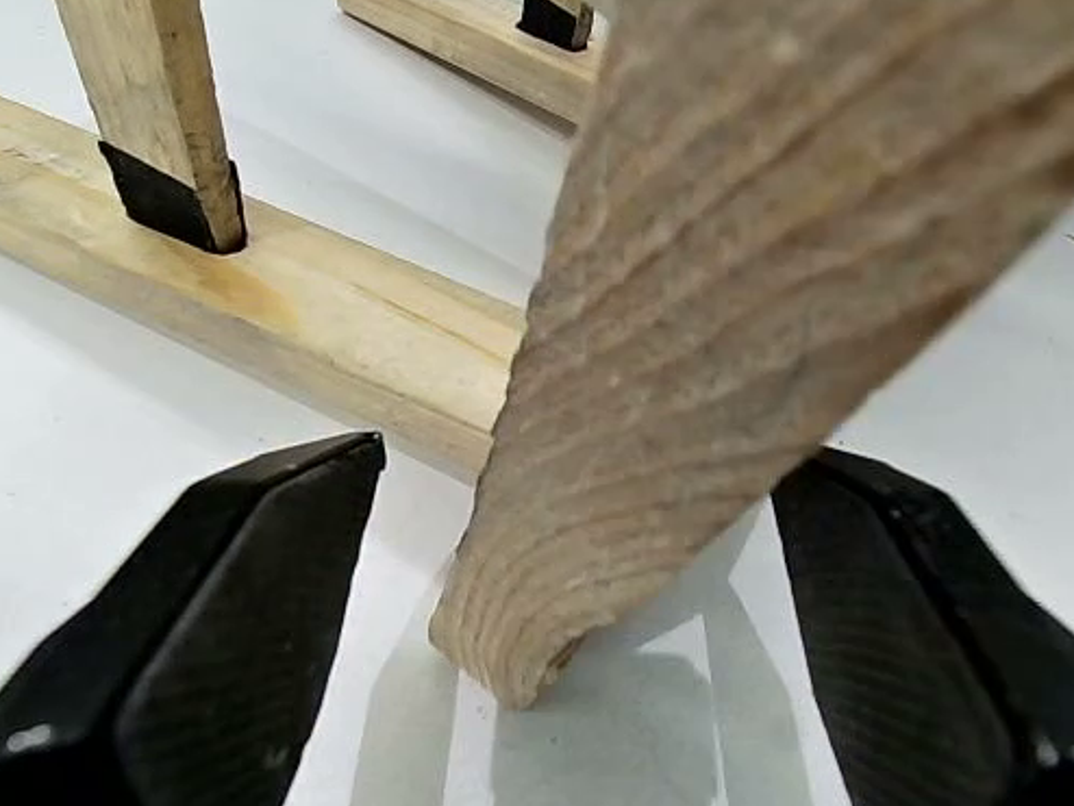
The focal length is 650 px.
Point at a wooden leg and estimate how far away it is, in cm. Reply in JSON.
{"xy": [853, 107], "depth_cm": 4.8}
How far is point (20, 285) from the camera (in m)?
0.167
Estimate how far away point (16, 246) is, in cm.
16.2
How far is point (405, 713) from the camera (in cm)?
12.4
